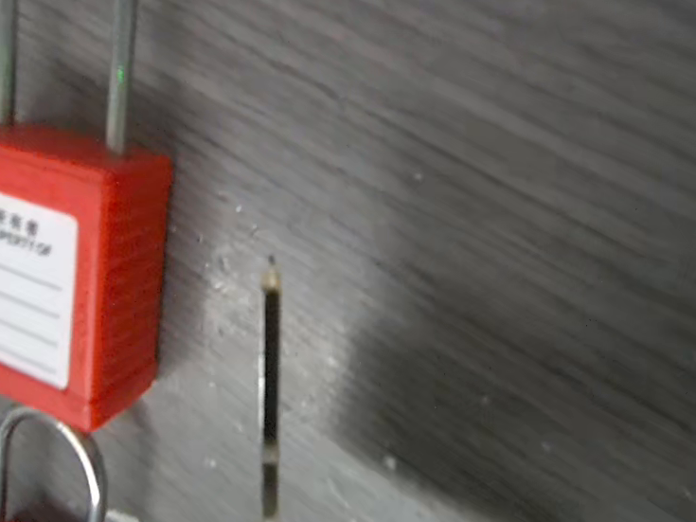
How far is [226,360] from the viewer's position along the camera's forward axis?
123mm

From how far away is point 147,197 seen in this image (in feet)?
0.36

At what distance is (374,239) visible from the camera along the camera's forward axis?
0.11 metres

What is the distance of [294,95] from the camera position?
0.11 metres

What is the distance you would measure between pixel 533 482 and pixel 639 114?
56 mm

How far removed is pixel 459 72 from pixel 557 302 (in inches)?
1.40

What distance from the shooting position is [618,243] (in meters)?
0.10

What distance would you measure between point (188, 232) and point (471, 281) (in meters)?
0.05

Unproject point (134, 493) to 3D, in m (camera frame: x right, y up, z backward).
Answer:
(-0.047, -0.046, -0.138)

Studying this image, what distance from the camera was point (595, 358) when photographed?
0.334 feet

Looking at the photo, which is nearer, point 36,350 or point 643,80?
point 643,80

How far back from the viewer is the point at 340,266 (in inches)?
4.36

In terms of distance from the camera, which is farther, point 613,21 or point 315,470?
point 315,470

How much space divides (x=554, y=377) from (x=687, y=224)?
28mm

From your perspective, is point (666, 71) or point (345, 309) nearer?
point (666, 71)

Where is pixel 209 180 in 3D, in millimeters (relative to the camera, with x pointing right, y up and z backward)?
(-26, 14, -115)

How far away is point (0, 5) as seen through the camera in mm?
110
